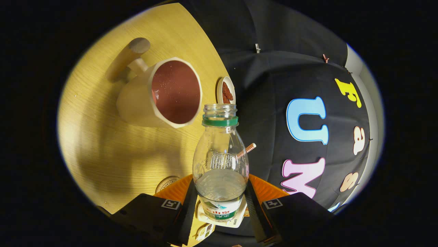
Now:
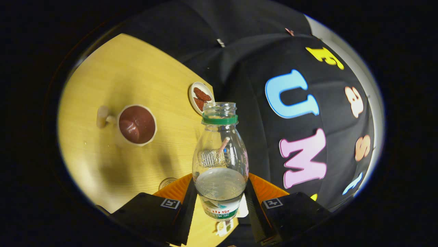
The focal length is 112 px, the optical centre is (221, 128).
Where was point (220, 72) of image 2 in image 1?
[246, 76]
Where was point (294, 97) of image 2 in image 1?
[310, 123]
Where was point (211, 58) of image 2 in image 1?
[242, 59]
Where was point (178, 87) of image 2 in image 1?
[210, 75]
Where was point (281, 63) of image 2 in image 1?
[309, 87]
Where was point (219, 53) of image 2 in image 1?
[251, 57]
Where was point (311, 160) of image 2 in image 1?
[305, 184]
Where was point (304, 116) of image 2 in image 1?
[314, 142]
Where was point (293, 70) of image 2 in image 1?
[317, 97]
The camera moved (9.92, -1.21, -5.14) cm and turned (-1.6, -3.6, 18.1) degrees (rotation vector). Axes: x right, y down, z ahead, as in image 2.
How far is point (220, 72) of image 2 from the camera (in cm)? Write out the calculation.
Same point in image 1: (246, 76)
Lens distortion: too large to triangulate
Depth ≈ 78.8 cm
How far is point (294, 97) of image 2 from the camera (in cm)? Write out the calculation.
Same point in image 1: (310, 123)
Lens distortion: too large to triangulate
Depth ≈ 52.2 cm
